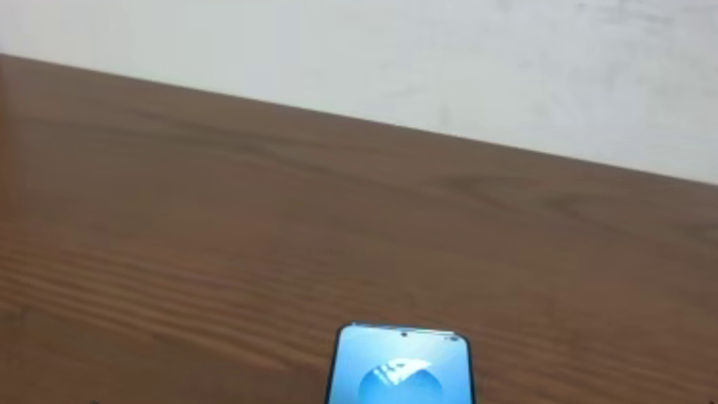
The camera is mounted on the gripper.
1. From the viewpoint of this shot, is the spot at pixel <99, 134> under 40 centimetres away? True or false?
False
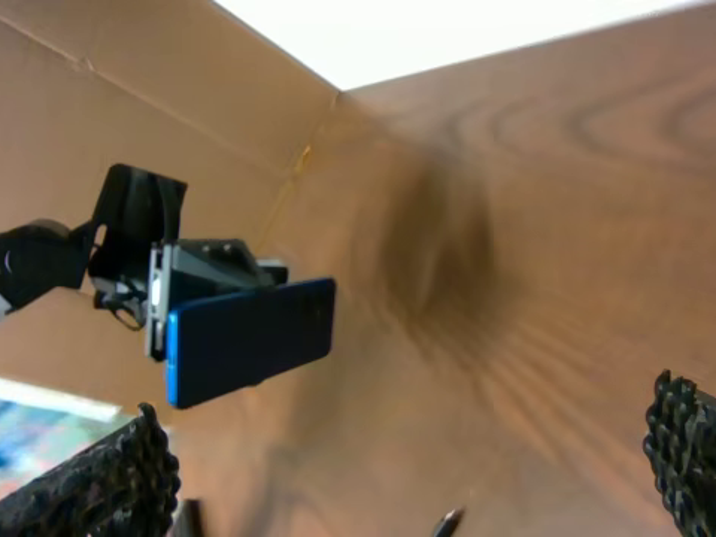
2. From the viewpoint of this shot, is the spot at pixel <266, 308> under 80 centimetres away? True or false?
True
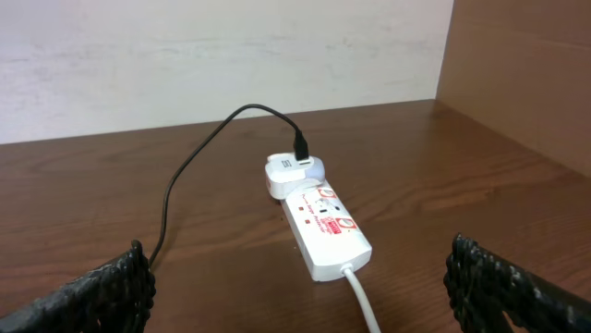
3. From the viewpoint of this shot, is the spot at pixel <300, 274> under 14 centimetres away? True or false?
False
